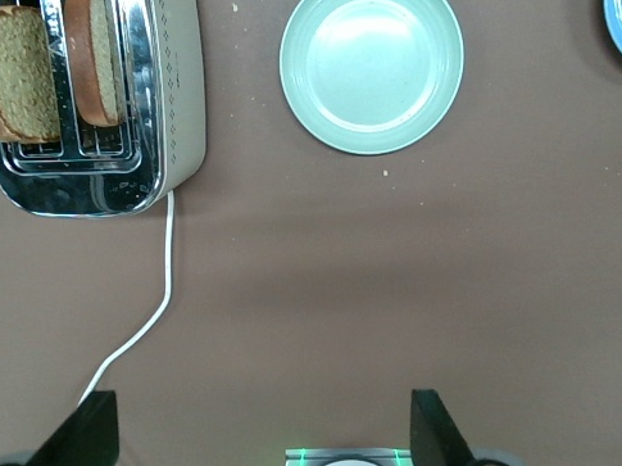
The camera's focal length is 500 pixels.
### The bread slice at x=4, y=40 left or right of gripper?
left

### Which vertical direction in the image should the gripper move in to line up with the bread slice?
up

